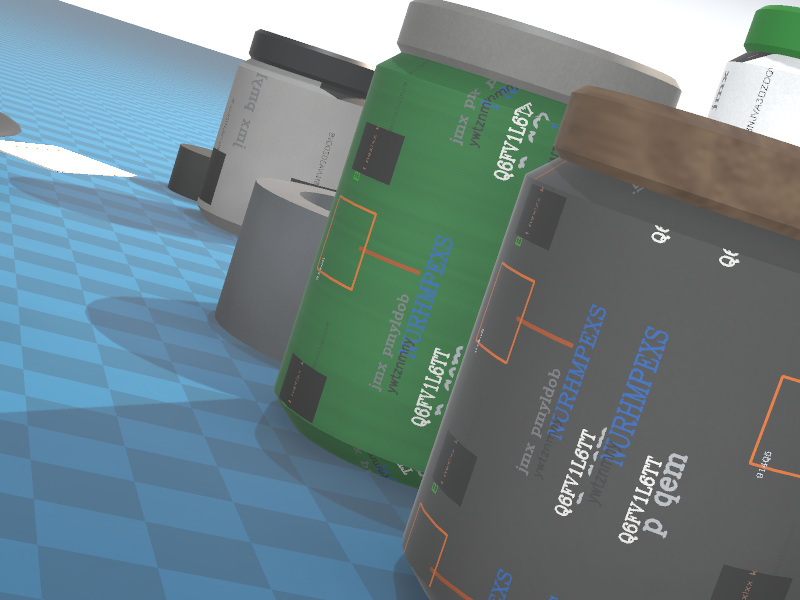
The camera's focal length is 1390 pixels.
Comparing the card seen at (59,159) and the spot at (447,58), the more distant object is the card seen at (59,159).
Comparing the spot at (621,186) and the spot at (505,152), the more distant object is the spot at (505,152).
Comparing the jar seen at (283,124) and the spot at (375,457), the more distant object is the jar seen at (283,124).
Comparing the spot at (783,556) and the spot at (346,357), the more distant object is the spot at (346,357).
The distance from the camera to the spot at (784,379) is 23.5 cm.
